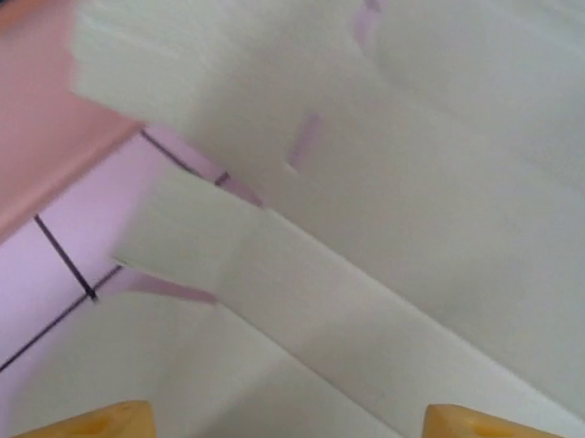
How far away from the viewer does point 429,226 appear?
16.0 centimetres

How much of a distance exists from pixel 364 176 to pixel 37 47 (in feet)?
0.96

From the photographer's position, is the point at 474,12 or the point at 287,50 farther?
the point at 287,50

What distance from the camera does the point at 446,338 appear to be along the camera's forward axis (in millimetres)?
168

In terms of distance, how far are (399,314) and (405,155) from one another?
0.05 metres

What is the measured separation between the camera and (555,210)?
14.5 centimetres

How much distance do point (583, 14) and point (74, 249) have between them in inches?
12.16

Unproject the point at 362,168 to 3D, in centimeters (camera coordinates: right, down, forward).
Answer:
(2.2, -1.6, 16.4)

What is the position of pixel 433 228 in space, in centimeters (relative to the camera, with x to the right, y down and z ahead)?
(4.3, 0.3, 16.0)

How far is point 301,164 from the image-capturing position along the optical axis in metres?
0.17

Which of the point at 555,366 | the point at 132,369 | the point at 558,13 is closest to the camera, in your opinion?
the point at 558,13

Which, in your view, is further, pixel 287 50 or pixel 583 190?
pixel 287 50

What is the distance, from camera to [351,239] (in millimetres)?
172

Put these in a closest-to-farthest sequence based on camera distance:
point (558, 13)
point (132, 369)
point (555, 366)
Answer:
point (558, 13) < point (555, 366) < point (132, 369)

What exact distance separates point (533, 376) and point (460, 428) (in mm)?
96

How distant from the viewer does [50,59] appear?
0.36 m

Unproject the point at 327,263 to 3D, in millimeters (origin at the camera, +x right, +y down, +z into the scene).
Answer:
(12, 16, 178)

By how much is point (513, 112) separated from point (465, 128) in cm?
1.3

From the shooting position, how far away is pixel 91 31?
0.526 feet

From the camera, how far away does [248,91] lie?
0.572ft

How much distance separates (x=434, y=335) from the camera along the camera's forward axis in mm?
169

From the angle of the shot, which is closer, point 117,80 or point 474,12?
point 474,12

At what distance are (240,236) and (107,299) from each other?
0.16 metres
